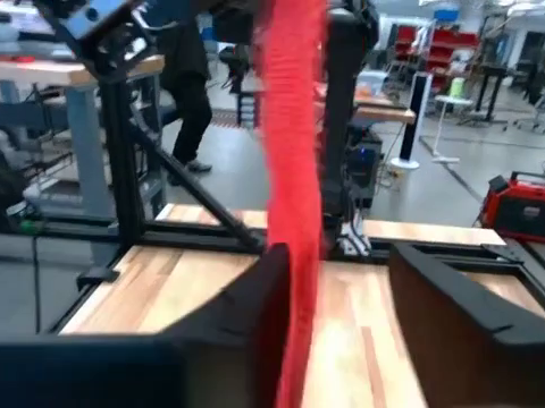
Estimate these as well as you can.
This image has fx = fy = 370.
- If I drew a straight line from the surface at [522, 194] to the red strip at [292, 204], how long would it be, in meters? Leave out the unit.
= 2.59
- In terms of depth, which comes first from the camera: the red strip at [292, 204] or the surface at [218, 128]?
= red strip at [292, 204]
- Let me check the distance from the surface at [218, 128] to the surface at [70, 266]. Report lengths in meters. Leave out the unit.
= 2.68
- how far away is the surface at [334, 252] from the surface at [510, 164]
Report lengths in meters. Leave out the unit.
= 3.73
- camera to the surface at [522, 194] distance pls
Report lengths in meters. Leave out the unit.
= 2.16
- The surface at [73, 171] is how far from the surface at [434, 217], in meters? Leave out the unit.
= 2.22
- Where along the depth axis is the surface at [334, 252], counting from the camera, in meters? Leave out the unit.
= 0.67
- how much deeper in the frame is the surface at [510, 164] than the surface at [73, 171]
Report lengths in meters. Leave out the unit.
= 1.73
